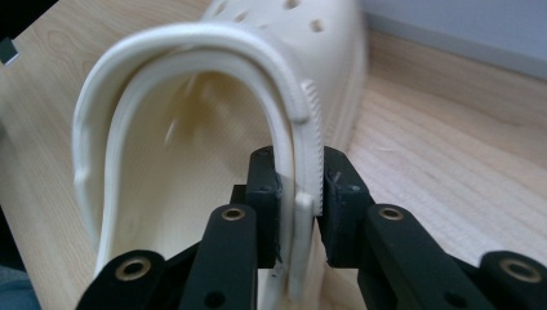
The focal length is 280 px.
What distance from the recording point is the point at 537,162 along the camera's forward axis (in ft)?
0.437

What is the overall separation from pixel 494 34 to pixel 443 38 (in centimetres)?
2.5

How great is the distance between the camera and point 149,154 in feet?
0.416

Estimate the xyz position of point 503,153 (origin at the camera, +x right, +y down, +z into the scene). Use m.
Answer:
(0.115, -0.001, 0.139)

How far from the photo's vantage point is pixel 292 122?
0.080 metres

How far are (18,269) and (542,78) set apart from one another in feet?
1.169

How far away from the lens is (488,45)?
0.155 metres

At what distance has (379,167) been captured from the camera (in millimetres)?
153

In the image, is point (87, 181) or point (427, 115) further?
point (427, 115)

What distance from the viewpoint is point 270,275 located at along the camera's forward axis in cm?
9.1

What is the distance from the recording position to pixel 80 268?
180 mm

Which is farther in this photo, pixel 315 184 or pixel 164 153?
pixel 164 153

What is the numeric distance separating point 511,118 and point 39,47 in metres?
0.434

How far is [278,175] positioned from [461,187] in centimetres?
10.6

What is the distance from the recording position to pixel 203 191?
0.566ft

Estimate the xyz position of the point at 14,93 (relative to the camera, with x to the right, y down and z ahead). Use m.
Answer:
(-0.267, -0.063, 0.288)

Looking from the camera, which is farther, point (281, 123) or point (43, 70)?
point (43, 70)

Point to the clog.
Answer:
[195,129]
